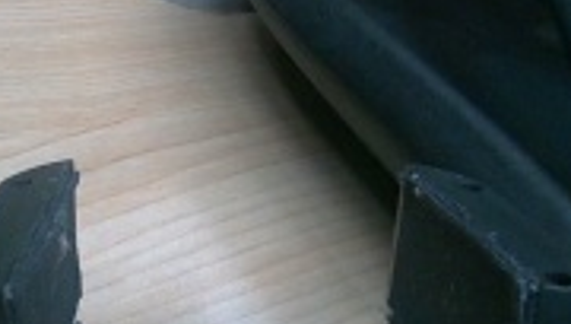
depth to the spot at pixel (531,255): 8.2 centimetres.
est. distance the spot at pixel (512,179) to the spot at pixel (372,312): 5.9 centimetres.
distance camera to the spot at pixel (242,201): 19.0 centimetres.
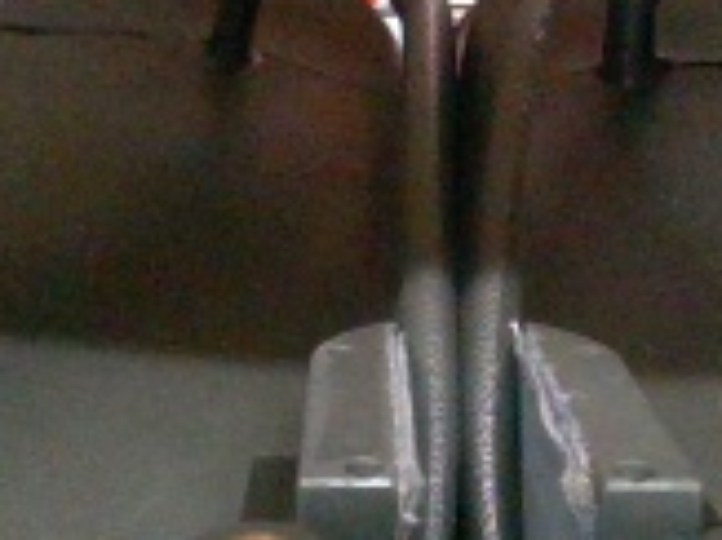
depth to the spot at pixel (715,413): 13.6 centimetres.
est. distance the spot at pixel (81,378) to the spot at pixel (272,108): 7.5 centimetres.
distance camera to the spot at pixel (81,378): 14.6 centimetres.
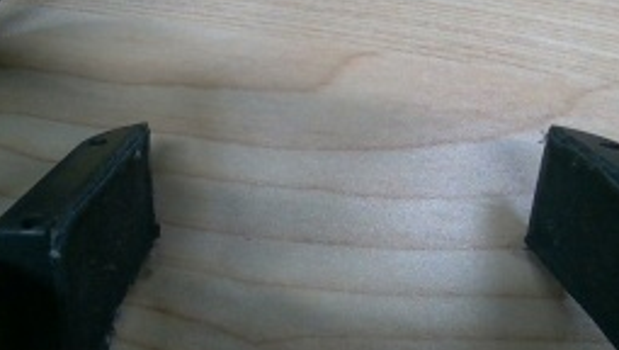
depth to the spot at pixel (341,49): 12.6 centimetres.
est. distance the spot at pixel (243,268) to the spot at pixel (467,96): 6.3 centimetres.
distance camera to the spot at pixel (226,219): 10.7 centimetres.
